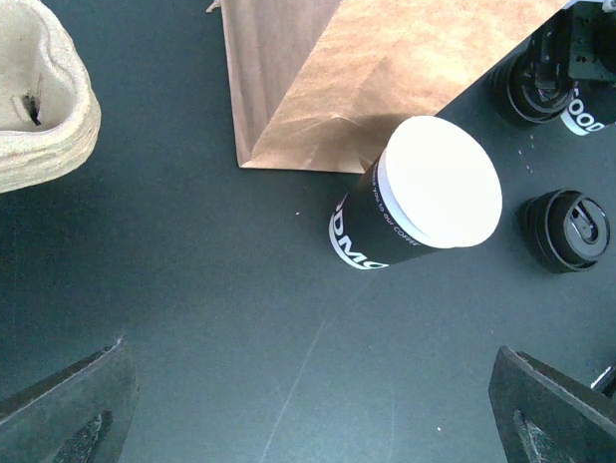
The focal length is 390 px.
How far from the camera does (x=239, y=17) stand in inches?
12.05

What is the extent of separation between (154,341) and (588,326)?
43.3 centimetres

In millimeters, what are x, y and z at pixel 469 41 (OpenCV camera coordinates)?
(93, -109, 222)

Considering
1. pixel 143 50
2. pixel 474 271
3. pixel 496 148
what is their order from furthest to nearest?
pixel 496 148 > pixel 474 271 > pixel 143 50

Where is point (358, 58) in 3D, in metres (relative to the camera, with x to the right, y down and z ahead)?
(0.029, -0.100, 0.227)

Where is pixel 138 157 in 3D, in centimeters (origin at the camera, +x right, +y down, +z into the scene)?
(-12.2, -5.3, 28.1)

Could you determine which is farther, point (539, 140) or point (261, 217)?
point (539, 140)

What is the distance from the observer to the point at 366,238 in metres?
0.272

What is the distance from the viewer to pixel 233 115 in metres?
0.319

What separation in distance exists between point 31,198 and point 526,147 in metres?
0.505

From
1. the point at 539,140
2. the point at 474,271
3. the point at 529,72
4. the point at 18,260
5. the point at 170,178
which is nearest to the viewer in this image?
the point at 18,260

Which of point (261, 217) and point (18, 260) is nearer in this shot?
point (18, 260)

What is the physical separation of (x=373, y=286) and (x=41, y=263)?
0.233 m

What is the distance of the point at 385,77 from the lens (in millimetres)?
251

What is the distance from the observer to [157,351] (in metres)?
0.245

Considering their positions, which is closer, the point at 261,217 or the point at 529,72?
the point at 261,217

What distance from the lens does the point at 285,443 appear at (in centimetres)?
25.6

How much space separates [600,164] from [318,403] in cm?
52.1

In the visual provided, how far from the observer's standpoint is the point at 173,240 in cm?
27.1

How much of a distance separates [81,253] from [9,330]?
5.6 centimetres

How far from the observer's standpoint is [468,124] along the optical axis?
44.4 centimetres

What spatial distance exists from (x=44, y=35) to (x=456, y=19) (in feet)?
0.724

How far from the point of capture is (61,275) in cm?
23.8
